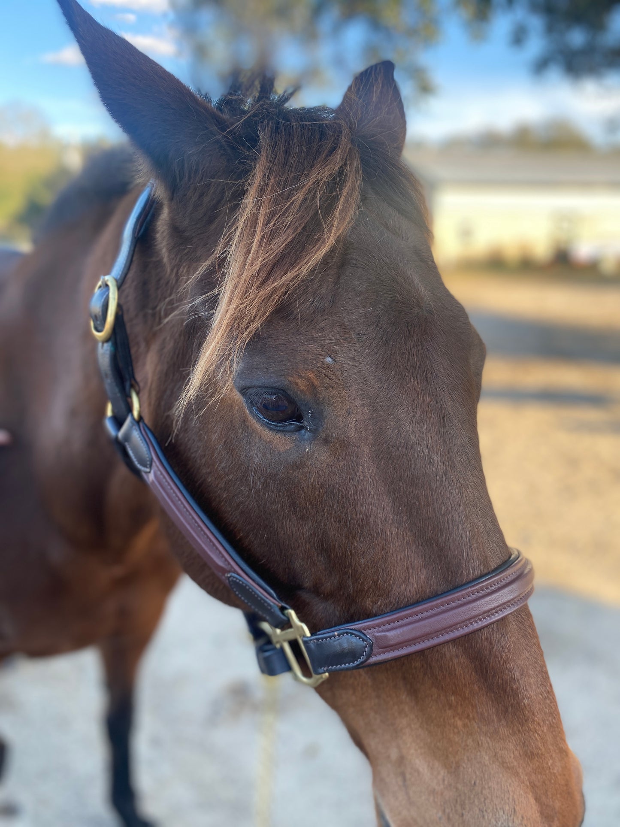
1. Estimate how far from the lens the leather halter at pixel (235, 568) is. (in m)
Around 0.659 m
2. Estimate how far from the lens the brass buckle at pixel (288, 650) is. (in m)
Around 0.675 m
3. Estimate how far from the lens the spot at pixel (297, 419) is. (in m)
Around 0.615 m
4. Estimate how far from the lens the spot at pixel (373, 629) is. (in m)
Around 0.611 m
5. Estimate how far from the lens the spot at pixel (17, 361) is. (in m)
Around 0.946 m
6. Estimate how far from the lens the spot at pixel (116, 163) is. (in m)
Around 0.943 m
